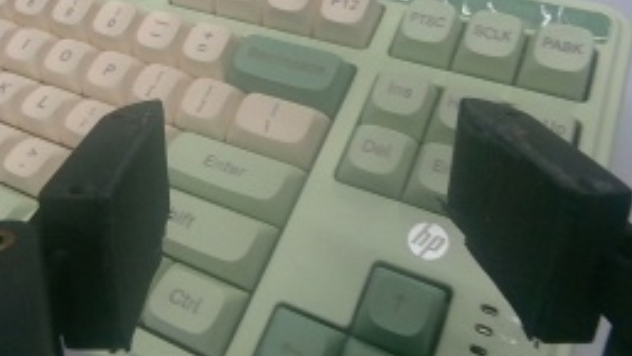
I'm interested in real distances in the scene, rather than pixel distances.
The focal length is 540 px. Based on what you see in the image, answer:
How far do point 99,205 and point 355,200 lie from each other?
8.5 cm

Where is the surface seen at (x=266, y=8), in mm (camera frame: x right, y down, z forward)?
(-16, -56, 172)

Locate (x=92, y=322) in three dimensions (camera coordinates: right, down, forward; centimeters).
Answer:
(-3.2, 2.1, 7.5)

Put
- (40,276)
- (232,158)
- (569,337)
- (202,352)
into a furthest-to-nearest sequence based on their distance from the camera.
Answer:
(232,158)
(202,352)
(569,337)
(40,276)

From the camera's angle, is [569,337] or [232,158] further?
[232,158]

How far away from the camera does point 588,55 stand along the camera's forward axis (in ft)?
0.485

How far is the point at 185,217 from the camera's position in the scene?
14.2cm

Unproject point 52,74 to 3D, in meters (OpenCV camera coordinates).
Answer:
(-0.089, -0.035, 0.173)

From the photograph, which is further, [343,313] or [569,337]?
[343,313]

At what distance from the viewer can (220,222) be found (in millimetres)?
141

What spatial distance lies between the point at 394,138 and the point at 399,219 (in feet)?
0.072

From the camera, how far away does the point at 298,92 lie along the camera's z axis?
15.7 cm

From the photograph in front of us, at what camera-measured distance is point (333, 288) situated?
0.135 meters

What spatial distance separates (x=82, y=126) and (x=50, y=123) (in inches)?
0.50

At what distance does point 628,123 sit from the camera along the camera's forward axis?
7.22 inches

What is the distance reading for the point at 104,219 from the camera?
0.230ft

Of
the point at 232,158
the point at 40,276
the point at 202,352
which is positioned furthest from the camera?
the point at 232,158

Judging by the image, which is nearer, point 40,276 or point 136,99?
point 40,276

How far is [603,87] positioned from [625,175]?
36mm

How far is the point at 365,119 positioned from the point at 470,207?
5.8 cm

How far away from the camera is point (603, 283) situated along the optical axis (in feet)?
0.265

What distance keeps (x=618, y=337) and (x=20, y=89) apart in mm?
174

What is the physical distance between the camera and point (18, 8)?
0.605 ft
